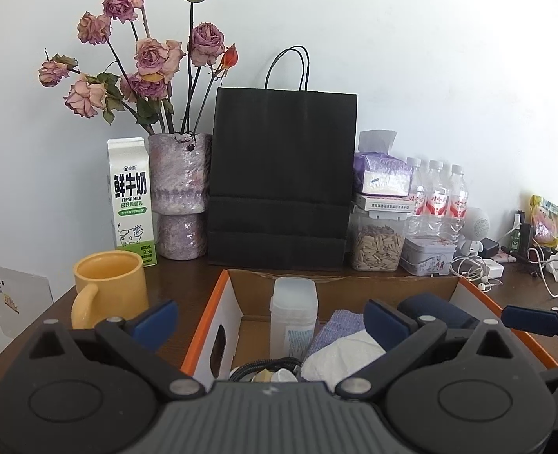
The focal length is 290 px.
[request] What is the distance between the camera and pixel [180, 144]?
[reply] 479 millimetres
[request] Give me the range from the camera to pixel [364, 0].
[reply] 509 millimetres
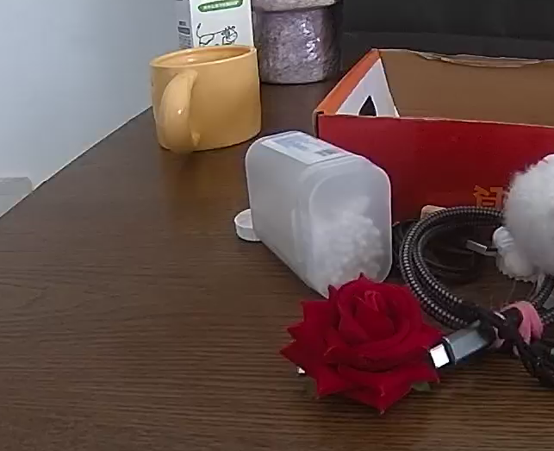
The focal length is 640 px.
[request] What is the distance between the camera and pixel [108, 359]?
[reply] 290 millimetres
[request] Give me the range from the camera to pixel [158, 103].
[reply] 546 millimetres
